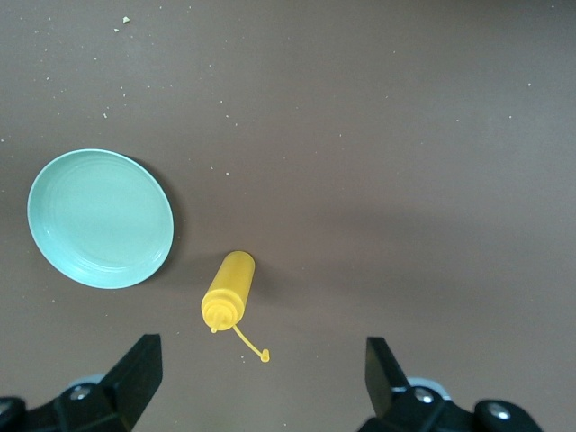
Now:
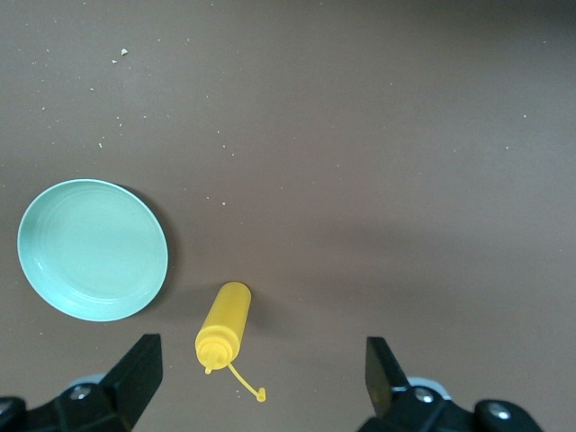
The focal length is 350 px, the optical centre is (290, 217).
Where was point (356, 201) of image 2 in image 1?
[358, 171]
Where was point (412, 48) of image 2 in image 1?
[416, 14]
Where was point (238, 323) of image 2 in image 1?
[243, 288]
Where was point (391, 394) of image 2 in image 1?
on the gripper
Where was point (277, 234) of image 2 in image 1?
[280, 204]
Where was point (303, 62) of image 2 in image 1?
[306, 30]
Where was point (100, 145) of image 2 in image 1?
[105, 115]
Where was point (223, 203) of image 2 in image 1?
[227, 174]
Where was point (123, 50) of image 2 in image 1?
[125, 18]
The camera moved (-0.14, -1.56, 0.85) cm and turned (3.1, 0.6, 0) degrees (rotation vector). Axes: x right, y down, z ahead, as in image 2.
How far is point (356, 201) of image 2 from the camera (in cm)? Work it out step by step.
In image 1: (358, 171)
Lens distortion: small
Corrected for the turn = (358, 171) rotated by (-3.1, -0.6, 0) degrees = (354, 190)
Disparity in y = 190 - 201 = -11 px
Pixels from centre = 190 - 217 = -27 px
Depth = (focal length * move down - pixels from centre * move ahead) / disparity = (350 * (-1.56) - (-27) * 0.85) / (-11) = (-546 - (-22.95)) / (-11) = -523.05 / (-11) = 47.5 cm
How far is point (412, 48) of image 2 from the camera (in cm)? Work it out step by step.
In image 1: (416, 14)
Lens distortion: small
Corrected for the turn = (416, 14) rotated by (-3.1, -0.6, 0) degrees = (408, 39)
Disparity in y = 39 - 48 = -9 px, too small to triangulate
Depth ≈ 44.0 cm
